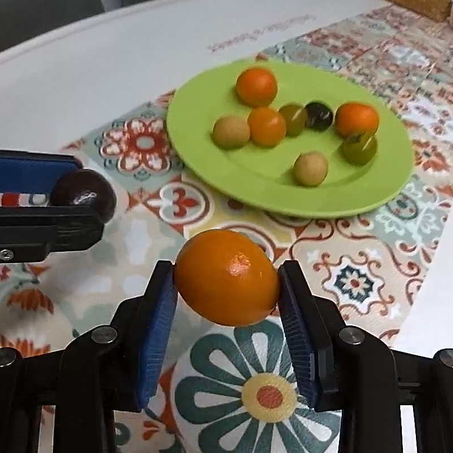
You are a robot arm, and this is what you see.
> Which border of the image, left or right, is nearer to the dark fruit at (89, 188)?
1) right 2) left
2
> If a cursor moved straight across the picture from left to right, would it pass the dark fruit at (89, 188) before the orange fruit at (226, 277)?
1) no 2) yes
2
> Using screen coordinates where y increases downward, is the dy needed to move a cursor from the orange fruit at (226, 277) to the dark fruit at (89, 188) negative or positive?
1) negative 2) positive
1
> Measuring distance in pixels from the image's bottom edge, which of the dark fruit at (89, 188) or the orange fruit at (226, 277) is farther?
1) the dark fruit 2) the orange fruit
1
